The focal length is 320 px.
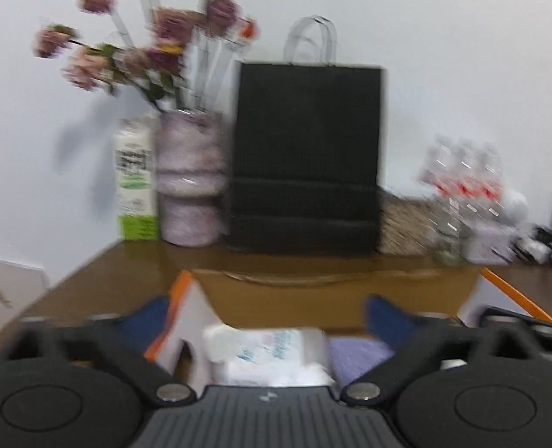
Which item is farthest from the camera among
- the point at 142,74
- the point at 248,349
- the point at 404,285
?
the point at 142,74

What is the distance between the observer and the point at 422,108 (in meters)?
0.58

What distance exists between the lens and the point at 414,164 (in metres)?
0.61

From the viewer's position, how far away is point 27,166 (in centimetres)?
66.3

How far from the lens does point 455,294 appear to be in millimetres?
317

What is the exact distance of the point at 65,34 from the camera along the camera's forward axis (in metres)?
0.41

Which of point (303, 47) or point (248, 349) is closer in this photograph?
point (248, 349)

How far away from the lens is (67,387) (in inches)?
2.02

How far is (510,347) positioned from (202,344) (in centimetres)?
23.9

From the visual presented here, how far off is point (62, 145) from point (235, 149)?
1.533 feet

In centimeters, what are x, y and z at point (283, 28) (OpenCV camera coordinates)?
(1.6, -38.3, 55.5)

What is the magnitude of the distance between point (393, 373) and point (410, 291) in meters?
0.27

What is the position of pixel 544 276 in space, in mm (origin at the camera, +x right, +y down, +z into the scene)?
(500, 101, 444)

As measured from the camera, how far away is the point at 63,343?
0.07 m

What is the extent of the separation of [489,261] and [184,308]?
54.7cm

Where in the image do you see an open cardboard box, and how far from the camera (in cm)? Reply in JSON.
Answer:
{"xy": [337, 296], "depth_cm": 31.4}

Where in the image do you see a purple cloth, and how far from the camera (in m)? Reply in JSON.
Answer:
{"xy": [359, 355], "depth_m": 0.223}

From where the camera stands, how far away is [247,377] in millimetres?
206

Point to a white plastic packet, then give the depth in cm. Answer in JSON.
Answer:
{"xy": [268, 355], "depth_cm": 22.7}

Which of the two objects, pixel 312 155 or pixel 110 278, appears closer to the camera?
pixel 110 278
